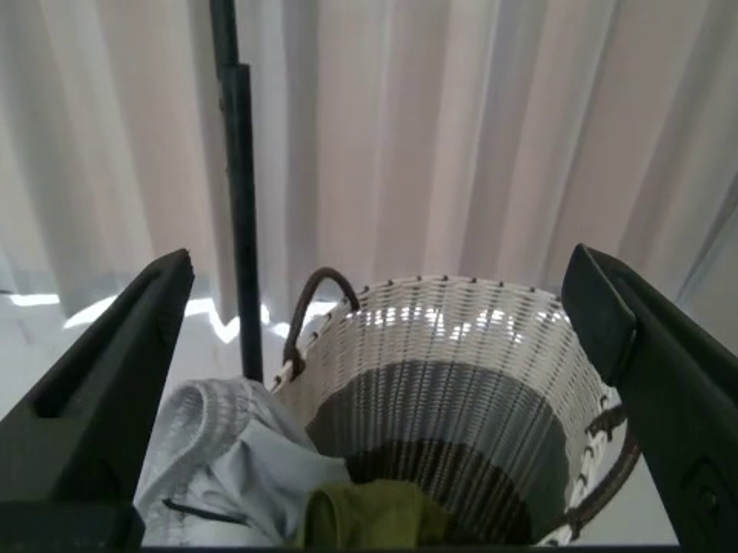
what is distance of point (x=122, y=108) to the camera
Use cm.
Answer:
Depth: 103.4 cm.
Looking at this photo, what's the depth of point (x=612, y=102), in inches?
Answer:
Maybe 41.4 in.
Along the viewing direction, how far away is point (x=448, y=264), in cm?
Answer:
About 125.4 cm.
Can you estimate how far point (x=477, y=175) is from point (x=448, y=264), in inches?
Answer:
That's roughly 9.6 in.
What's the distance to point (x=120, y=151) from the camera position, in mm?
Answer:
It's about 1089 mm away.
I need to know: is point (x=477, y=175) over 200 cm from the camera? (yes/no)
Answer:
no
